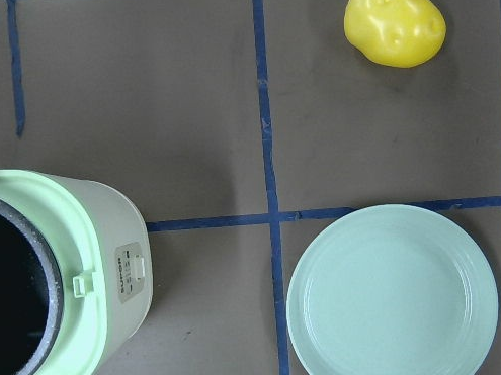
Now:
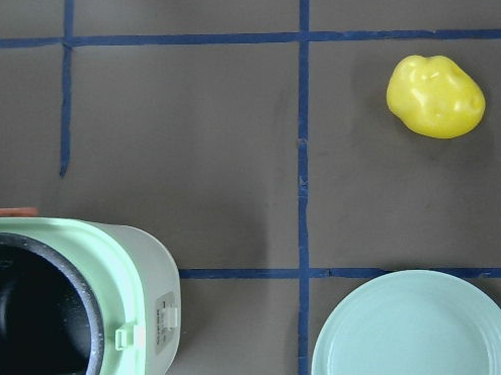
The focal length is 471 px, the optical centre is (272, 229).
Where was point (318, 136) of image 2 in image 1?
[278, 76]
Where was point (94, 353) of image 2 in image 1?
[53, 301]
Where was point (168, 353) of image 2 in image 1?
[139, 304]
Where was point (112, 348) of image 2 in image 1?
[72, 296]
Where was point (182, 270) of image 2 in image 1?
[151, 223]
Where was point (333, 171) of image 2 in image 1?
[296, 111]
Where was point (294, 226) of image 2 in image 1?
[260, 171]
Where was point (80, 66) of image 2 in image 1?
[26, 19]
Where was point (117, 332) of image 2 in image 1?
[75, 279]
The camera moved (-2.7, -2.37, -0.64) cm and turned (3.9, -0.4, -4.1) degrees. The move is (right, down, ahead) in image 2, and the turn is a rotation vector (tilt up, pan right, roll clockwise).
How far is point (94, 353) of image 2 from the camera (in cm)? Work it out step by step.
In image 1: (53, 301)
Lens distortion: small
Corrected for the turn = (53, 301) rotated by (-3.9, 0.4, 4.1) degrees = (49, 318)
Shift in x = 49 − 94 = -45 px
Pixels from centre = 49 − 272 = -223 px
Depth = (focal length × move right − pixels from centre × move ahead) ÷ shift = (471 × (-2.7) − (-223) × (-0.64)) ÷ (-45) = (-1271.7 − 142.72) ÷ (-45) = -1414.42 ÷ (-45) = 31.4 cm
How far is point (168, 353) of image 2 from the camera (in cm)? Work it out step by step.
In image 1: (139, 304)
Lens distortion: small
Corrected for the turn = (139, 304) rotated by (-3.9, 0.4, 4.1) degrees = (135, 327)
Shift in x = 135 − 168 = -33 px
Pixels from centre = 135 − 272 = -137 px
Depth = (focal length × move right − pixels from centre × move ahead) ÷ shift = (471 × (-2.7) − (-137) × (-0.64)) ÷ (-33) = (-1271.7 − 87.68) ÷ (-33) = -1359.38 ÷ (-33) = 41.2 cm
